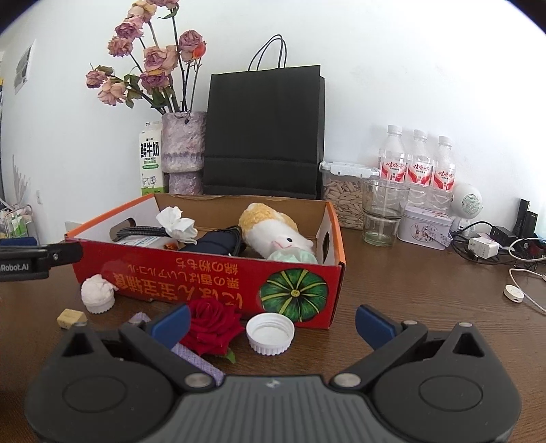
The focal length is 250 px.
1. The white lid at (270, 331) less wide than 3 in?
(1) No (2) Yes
(2)
